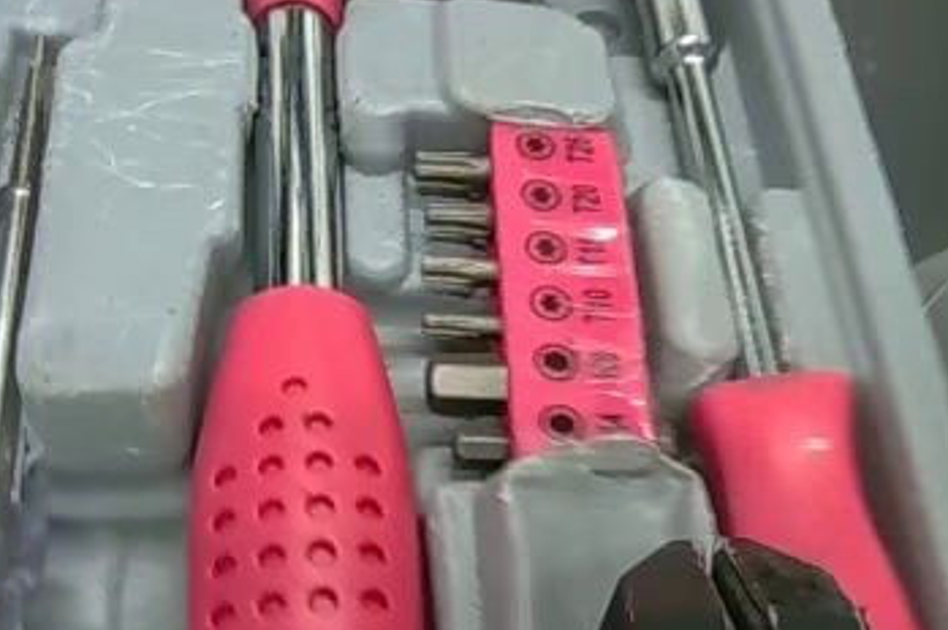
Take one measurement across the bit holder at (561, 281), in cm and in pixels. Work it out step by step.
Real size ≈ 1.6 cm
Endpoints: (499, 290), (634, 272)
Size in the image = √((634 - 499)² + (290 - 272)²) = 136 px
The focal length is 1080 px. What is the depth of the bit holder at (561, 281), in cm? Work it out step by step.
Depth = focal length × real size / size in the image = 1080 × 1.6 / 136 = 12.7 cm
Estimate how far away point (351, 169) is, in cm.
12.5
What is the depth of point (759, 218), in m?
0.13
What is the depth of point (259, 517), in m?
0.10
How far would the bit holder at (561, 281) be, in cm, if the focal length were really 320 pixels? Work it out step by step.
Depth = focal length × real size / size in the image = 320 × 1.6 / 136 = 3.8 cm
